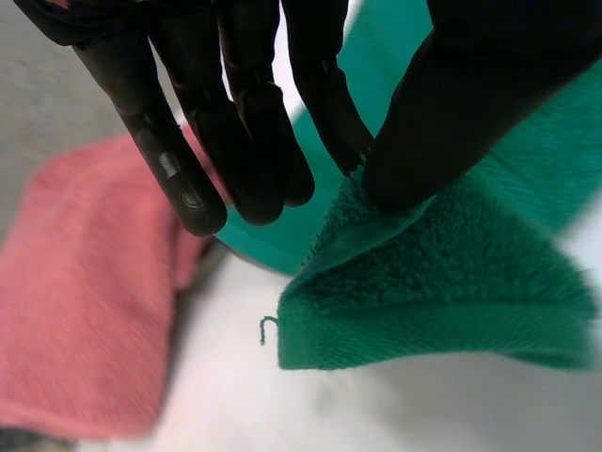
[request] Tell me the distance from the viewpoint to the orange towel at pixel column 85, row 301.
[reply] Approximately 28.8 centimetres
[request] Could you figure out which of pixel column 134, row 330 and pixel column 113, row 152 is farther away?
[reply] Pixel column 113, row 152
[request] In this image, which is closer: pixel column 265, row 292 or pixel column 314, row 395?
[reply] Pixel column 314, row 395
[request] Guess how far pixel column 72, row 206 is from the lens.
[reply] Approximately 32.3 centimetres
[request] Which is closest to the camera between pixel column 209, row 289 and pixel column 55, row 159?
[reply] Pixel column 209, row 289
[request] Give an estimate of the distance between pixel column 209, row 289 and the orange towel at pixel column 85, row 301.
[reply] Approximately 9.6 centimetres
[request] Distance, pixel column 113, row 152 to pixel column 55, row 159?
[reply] Approximately 6.4 centimetres
